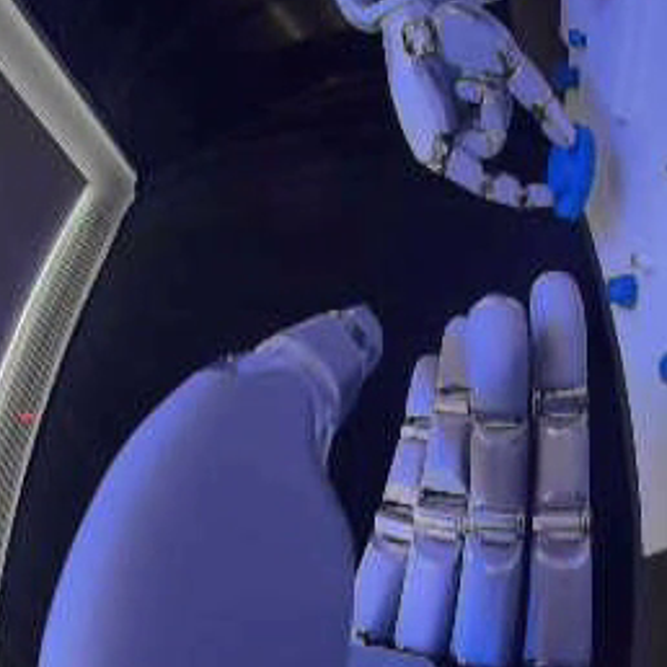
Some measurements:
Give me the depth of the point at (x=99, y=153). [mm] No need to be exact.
1157

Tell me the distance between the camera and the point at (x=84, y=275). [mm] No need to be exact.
1104

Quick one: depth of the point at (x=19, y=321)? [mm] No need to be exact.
866

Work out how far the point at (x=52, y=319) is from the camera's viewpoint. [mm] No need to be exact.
980

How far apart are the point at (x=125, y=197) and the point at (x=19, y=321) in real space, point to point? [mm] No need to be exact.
591

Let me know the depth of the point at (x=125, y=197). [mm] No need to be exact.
1289

